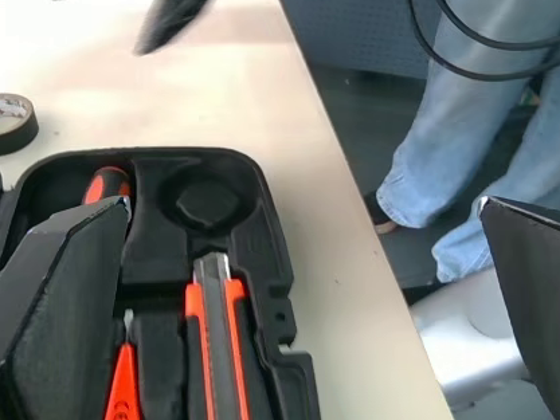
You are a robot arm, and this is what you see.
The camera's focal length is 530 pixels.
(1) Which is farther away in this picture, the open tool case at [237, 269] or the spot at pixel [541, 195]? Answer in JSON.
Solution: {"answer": "spot at pixel [541, 195]"}
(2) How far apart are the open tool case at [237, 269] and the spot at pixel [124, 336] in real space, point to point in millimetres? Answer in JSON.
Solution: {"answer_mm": 61}
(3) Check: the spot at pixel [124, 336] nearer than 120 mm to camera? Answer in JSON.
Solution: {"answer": false}
